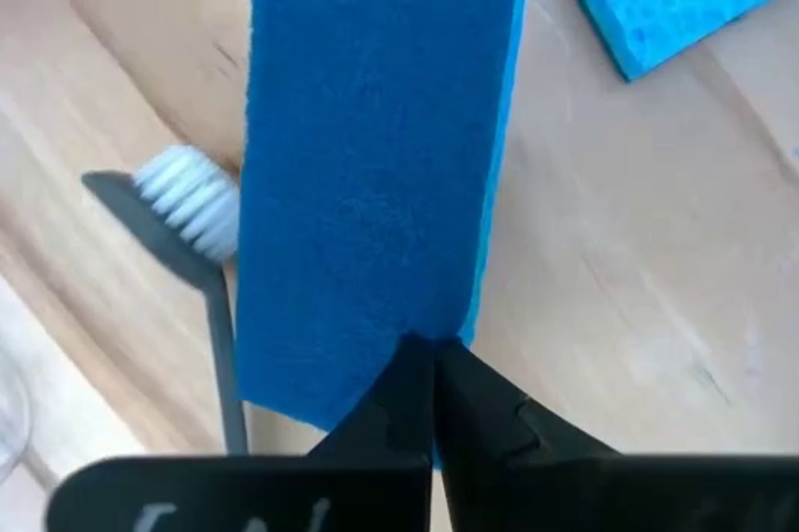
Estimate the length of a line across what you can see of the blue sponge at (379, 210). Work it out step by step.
Physical size: about 5.7 cm
Opposite edges: (241, 202), (488, 218)
Size in pixels = sqrt((488 - 241)^2 + (218 - 202)^2) = 248 px
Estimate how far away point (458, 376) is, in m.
0.083
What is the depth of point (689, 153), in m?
0.141
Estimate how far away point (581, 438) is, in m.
0.063
